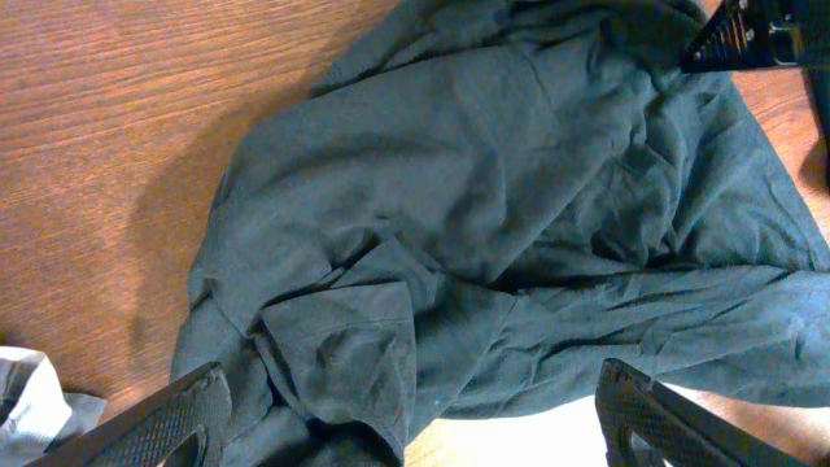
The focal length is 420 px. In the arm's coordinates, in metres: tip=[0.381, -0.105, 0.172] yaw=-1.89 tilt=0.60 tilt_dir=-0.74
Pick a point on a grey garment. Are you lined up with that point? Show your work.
Grey garment: at (516, 214)
Where the gripper would land if lowered vertically: (340, 314)
Error right in the image ≈ 0.124 m
Error up in the image ≈ 0.066 m
Image right, in the arm's axes = (cos(yaw), sin(yaw)) = (cos(-1.89), sin(-1.89)) = (-0.314, -0.949)
Image up, in the arm's axes = (-sin(yaw), cos(yaw)) = (0.949, -0.314)
Move = error right × image right + error up × image up = 0.124 × (-0.314, -0.949) + 0.066 × (0.949, -0.314) = (0.024, -0.138) m
New position = tip + move = (0.381, -0.105) + (0.024, -0.138) = (0.405, -0.243) m
Distance to move = √(0.024² + (-0.138)²) = 0.140 m
Lined up (within 0.02 m)? 0.140 ≥ 0.02, so no
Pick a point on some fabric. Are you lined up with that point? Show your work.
Fabric: at (47, 415)
Where the gripper would land if lowered vertically: (340, 314)
Error right in the image ≈ -0.137 m
Error up in the image ≈ -0.044 m
Image right, in the arm's axes = (cos(yaw), sin(yaw)) = (cos(-1.89), sin(-1.89)) = (-0.314, -0.949)
Image up, in the arm's axes = (-sin(yaw), cos(yaw)) = (0.949, -0.314)
Move = error right × image right + error up × image up = -0.137 × (-0.314, -0.949) + (-0.044) × (0.949, -0.314) = (0.001, 0.144) m
New position = tip + move = (0.381, -0.105) + (0.001, 0.144) = (0.382, 0.039) m
Distance to move = √(0.001² + 0.144²) = 0.144 m
Lined up (within 0.02 m)? 0.144 ≥ 0.02, so no
